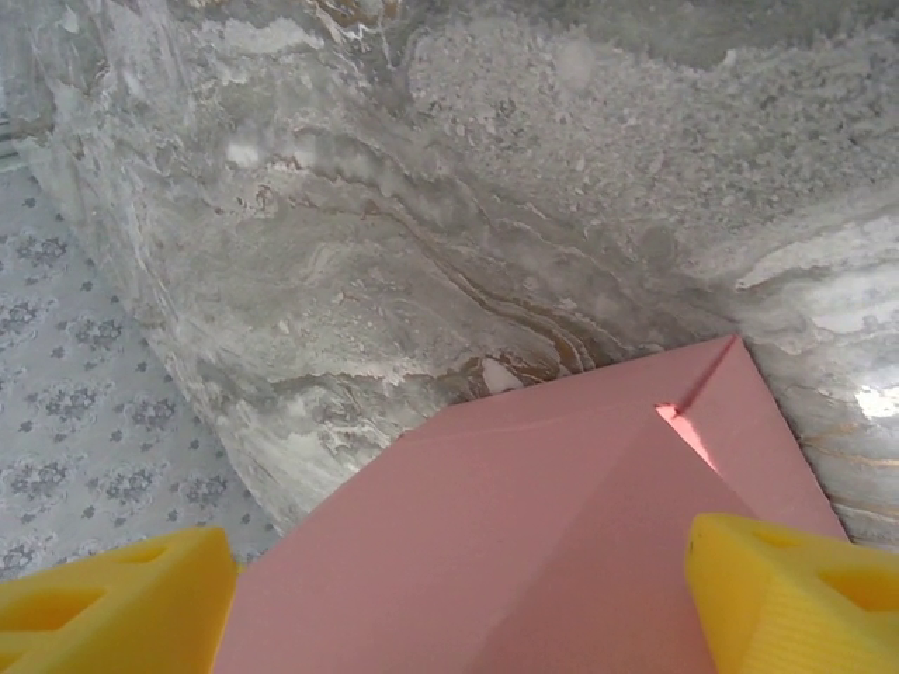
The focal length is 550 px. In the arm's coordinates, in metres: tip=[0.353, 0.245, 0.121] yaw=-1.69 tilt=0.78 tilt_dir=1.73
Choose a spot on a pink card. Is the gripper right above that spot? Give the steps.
Pink card: pixel (562, 490)
Where the gripper would land: (711, 298)
Offset right in the image ~ 0.001 m
Offset up in the image ~ -0.015 m
Image right, in the arm's axes = (cos(yaw), sin(yaw)) = (cos(-1.69), sin(-1.69)) = (-0.119, -0.993)
Image up, in the arm's axes = (-sin(yaw), cos(yaw)) = (0.993, -0.119)
Move = offset right * image right + offset up * image up = 0.001 * (-0.119, -0.993) + (-0.015) * (0.993, -0.119) = (-0.015, 0.001) m
New position = tip + move = (0.353, 0.245) + (-0.015, 0.001) = (0.338, 0.246) m
Distance to move = sqrt((-0.015)**2 + 0.001**2) = 0.015 m
Lined up (within 0.02 m)? 0.015 < 0.02, so yes
